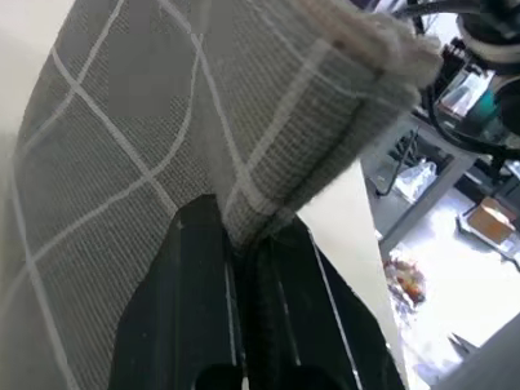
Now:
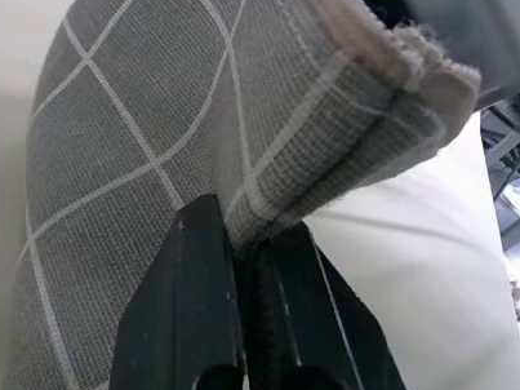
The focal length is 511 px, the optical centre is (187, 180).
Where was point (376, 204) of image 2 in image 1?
hidden
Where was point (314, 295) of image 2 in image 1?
on the gripper
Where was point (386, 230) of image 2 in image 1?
hidden
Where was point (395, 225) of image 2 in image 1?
hidden
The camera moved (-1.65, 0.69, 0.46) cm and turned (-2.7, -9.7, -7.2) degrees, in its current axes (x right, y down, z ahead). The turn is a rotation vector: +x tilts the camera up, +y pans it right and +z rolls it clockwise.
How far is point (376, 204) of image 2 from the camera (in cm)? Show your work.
Match in image 1: hidden, so can't triangulate
Estimated depth ~ 28.0 cm
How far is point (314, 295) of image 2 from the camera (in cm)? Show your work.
Match in image 1: it moves with the camera, so can't triangulate
Estimated depth ~ 6.2 cm
